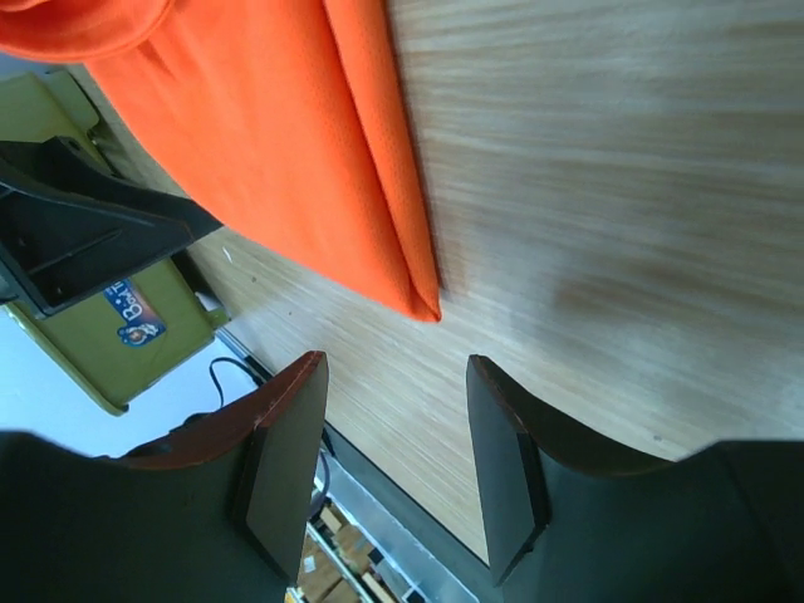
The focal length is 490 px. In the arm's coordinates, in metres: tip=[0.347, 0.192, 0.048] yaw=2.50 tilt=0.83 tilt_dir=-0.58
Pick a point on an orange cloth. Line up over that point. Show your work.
Orange cloth: pixel (264, 101)
Going straight down, the gripper lands at: (474, 298)
Gap right in the picture ≈ -0.077 m
Gap up in the picture ≈ 0.045 m
Picture right, in the arm's axes = (cos(yaw), sin(yaw)) = (cos(2.50), sin(2.50)) = (-0.801, 0.598)
Picture up, in the arm's axes = (-sin(yaw), cos(yaw)) = (-0.598, -0.801)
Move = gap right × picture right + gap up × picture up = -0.077 × (-0.801, 0.598) + 0.045 × (-0.598, -0.801) = (0.035, -0.082) m
Goal = tip + move = (0.347, 0.192) + (0.035, -0.082) = (0.382, 0.110) m
Length of the move = √(0.035² + (-0.082)²) = 0.089 m
Lined up to begin with (within 0.02 m)? 0.089 ≥ 0.02, so no
